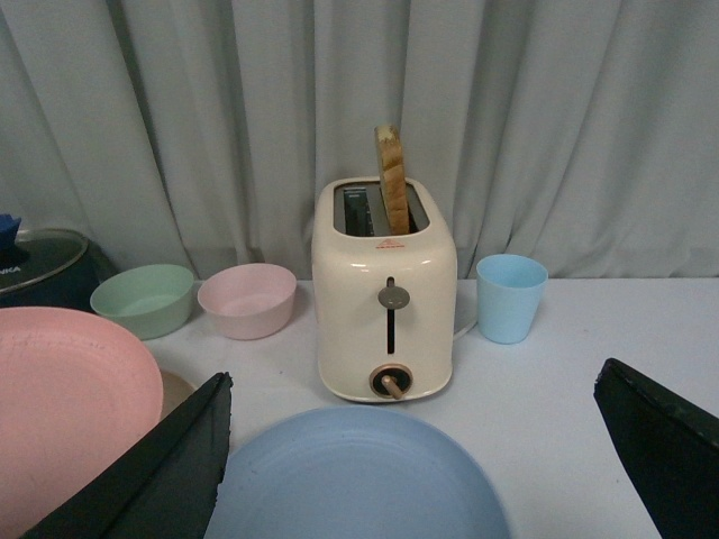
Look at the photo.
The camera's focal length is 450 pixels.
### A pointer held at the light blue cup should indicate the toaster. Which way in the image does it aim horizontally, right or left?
left

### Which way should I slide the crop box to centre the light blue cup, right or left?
right

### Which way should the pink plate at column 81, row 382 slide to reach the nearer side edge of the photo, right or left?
left

